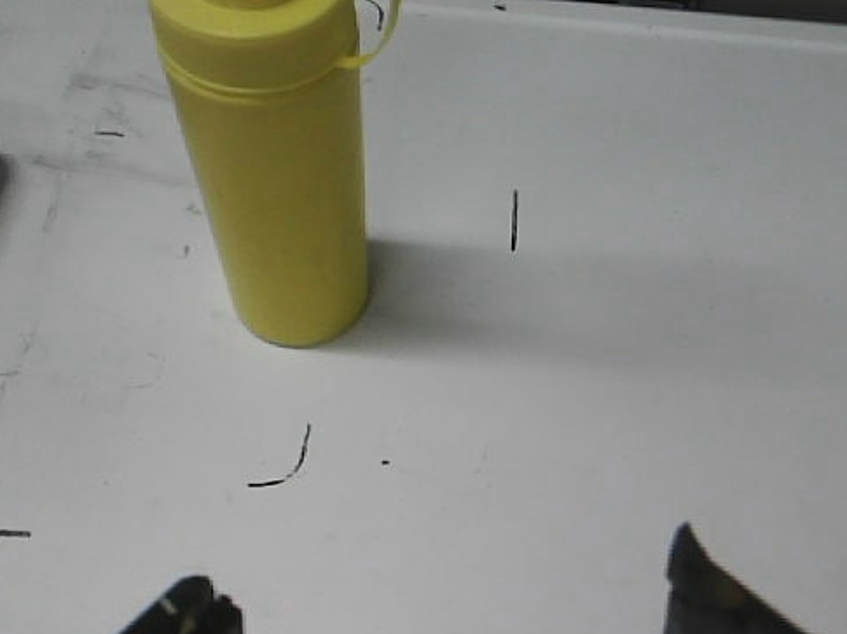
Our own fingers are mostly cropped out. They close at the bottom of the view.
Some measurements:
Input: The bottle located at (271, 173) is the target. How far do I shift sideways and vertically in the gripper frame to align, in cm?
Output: 5.7 left; 4.0 up
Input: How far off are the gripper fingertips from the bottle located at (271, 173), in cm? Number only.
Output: 20.7
